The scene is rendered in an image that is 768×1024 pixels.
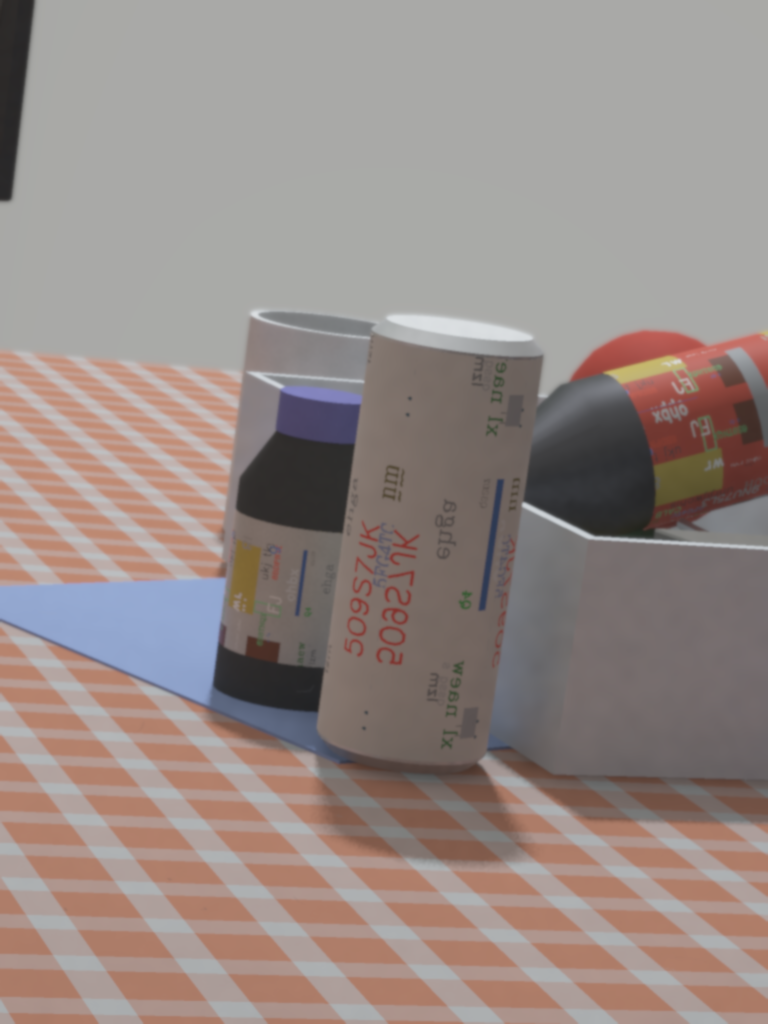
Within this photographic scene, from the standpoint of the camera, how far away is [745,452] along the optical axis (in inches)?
44.28

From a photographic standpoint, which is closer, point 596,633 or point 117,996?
point 117,996

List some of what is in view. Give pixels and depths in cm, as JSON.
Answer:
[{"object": "bottle", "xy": [654, 440], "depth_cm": 111.3}]

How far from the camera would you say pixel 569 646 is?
0.998 m

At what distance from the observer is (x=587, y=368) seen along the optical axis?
1.212 metres

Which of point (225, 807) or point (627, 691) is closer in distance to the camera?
point (225, 807)

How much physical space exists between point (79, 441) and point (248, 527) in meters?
0.487

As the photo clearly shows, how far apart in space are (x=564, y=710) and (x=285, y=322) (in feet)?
1.303

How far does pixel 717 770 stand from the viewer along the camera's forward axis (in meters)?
1.026

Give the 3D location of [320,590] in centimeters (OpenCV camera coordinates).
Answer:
(-2.0, 2.5, 103.2)

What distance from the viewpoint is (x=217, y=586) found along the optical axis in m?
1.218

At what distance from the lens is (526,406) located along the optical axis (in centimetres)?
96.9

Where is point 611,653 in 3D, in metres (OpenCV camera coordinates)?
(0.071, 0.044, 1.002)

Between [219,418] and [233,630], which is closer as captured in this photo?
[233,630]

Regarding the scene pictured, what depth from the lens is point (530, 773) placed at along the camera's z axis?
1005 mm

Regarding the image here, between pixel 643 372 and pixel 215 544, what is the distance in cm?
24.6

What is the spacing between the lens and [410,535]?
964 millimetres

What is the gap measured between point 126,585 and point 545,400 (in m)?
0.178
